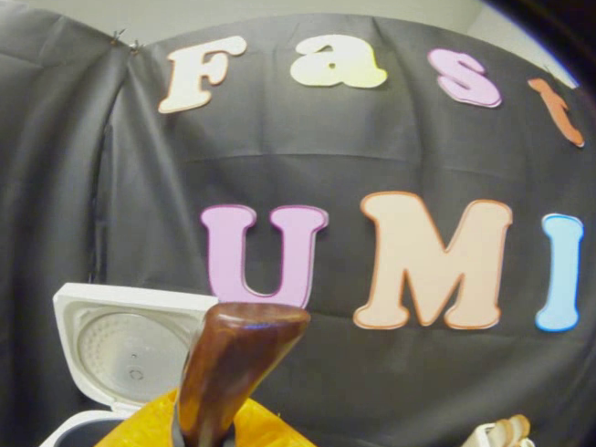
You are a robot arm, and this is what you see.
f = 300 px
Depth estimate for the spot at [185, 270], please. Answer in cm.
67.1
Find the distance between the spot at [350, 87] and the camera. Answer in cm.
66.1
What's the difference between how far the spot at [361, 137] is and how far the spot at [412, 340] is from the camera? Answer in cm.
8.5
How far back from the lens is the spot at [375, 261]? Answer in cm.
58.6
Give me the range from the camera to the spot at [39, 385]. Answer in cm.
48.2
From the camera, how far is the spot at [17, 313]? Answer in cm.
49.3
